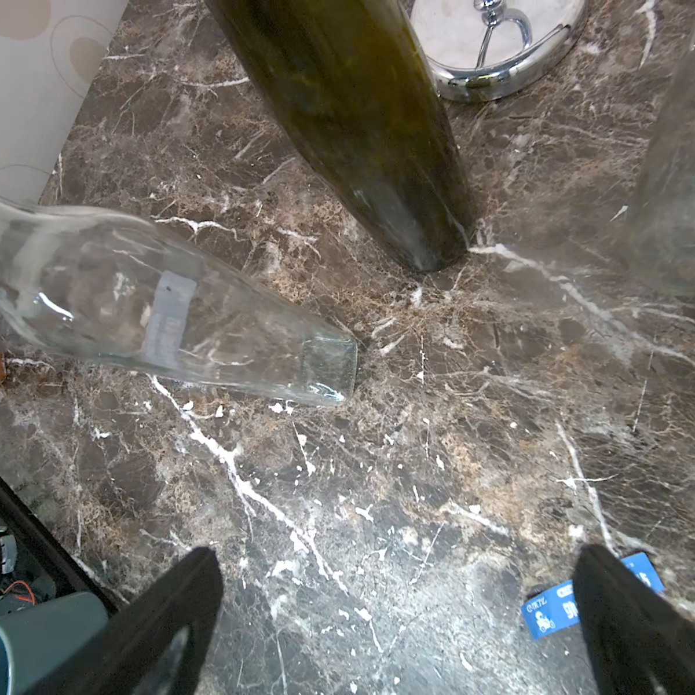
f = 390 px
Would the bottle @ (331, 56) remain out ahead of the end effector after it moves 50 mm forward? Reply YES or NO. YES
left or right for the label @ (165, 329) The answer is left.
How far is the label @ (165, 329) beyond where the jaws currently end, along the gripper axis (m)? About 0.086 m along the axis.
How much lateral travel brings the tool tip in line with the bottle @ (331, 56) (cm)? That's 2.5 cm to the left.
